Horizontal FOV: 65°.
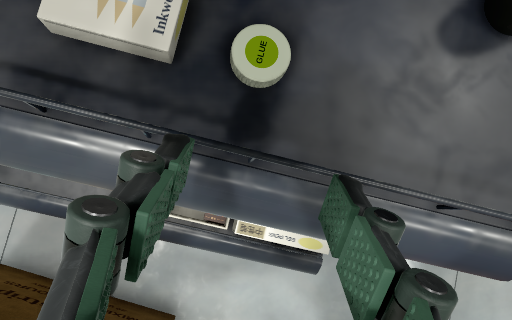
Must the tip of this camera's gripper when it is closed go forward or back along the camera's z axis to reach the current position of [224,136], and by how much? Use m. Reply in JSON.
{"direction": "forward", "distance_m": 0.084}

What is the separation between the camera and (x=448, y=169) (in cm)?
26.8

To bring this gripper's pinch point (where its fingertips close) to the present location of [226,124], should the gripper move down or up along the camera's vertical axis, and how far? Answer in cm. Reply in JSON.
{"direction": "up", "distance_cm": 3.8}

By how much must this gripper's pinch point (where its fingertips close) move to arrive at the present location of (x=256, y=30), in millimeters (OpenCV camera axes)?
(-1, -95, 79)

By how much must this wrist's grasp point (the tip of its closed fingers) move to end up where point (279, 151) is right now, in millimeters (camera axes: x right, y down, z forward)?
(14, -21, 87)

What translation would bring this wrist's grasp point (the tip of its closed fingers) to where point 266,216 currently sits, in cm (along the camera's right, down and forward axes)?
(0.6, 2.1, 9.4)

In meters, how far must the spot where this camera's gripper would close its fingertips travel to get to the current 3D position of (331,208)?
0.03

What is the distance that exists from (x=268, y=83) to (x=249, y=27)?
1.41 inches

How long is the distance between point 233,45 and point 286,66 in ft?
0.11

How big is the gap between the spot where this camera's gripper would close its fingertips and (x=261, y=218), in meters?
0.10

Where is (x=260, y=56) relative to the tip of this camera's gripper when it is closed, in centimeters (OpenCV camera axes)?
(0.2, -7.9, 7.7)

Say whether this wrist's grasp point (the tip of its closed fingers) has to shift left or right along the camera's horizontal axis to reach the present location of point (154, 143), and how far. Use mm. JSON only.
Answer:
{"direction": "left", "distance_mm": 63}

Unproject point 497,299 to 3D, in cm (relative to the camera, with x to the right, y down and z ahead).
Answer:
(51.6, 29.8, 86.7)

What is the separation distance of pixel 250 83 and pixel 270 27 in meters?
0.04

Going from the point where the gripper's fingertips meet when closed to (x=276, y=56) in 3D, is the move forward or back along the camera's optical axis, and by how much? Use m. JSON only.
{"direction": "forward", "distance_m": 0.078}

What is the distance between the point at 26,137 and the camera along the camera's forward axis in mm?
241

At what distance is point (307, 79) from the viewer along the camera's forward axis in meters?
0.26

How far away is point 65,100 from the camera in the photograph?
24.5 centimetres

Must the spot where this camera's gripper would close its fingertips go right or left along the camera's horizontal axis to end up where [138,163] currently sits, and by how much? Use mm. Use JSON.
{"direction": "left", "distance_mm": 41}

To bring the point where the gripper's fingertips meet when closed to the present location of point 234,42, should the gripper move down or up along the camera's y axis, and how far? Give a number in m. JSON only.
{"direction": "up", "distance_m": 0.087}
